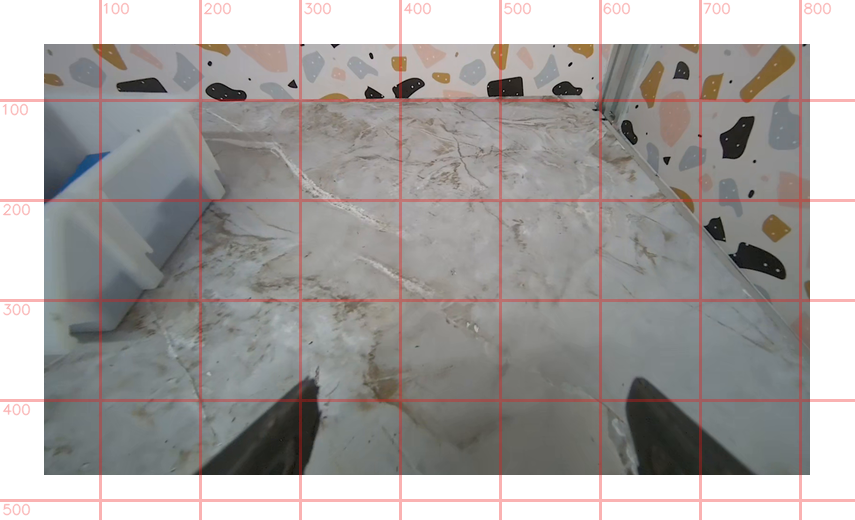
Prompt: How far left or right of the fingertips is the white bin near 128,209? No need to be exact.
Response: Left 21 cm.

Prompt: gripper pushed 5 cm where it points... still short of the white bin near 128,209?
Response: Yes.

